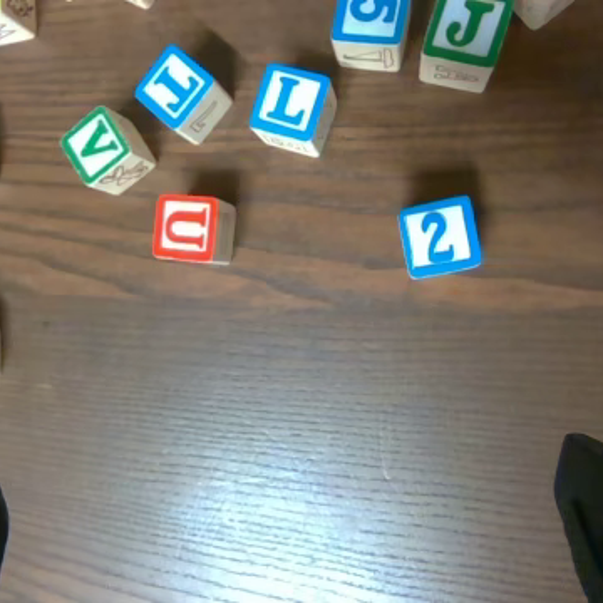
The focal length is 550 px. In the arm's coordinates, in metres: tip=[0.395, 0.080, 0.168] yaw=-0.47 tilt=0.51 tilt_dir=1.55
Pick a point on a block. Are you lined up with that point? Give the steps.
Block: pixel (183, 94)
Where the gripper would land: (348, 381)
Error right in the picture ≈ -0.072 m
Error up in the picture ≈ 0.134 m
Picture right, in the arm's axes = (cos(yaw), sin(yaw)) = (cos(-0.47), sin(-0.47)) = (0.892, -0.453)
Picture up, in the arm's axes = (-sin(yaw), cos(yaw)) = (0.453, 0.892)
Move = error right × picture right + error up × picture up = -0.072 × (0.892, -0.453) + 0.134 × (0.453, 0.892) = (-0.004, 0.152) m
New position = tip + move = (0.395, 0.080) + (-0.004, 0.152) = (0.391, 0.232) m
Distance to move = √((-0.004)² + 0.152²) = 0.152 m
Lined up (within 0.02 m)? 0.152 ≥ 0.02, so no
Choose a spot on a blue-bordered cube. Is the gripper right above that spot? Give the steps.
Blue-bordered cube: pixel (439, 228)
Where the gripper would land: (348, 381)
Error right in the picture ≈ 0.040 m
Error up in the picture ≈ 0.069 m
Picture right, in the arm's axes = (cos(yaw), sin(yaw)) = (cos(-0.47), sin(-0.47)) = (0.892, -0.453)
Picture up, in the arm's axes = (-sin(yaw), cos(yaw)) = (0.453, 0.892)
Move = error right × picture right + error up × picture up = 0.040 × (0.892, -0.453) + 0.069 × (0.453, 0.892) = (0.067, 0.043) m
New position = tip + move = (0.395, 0.080) + (0.067, 0.043) = (0.462, 0.123) m
Distance to move = √(0.067² + 0.043²) = 0.080 m
Lined up (within 0.02 m)? 0.080 ≥ 0.02, so no
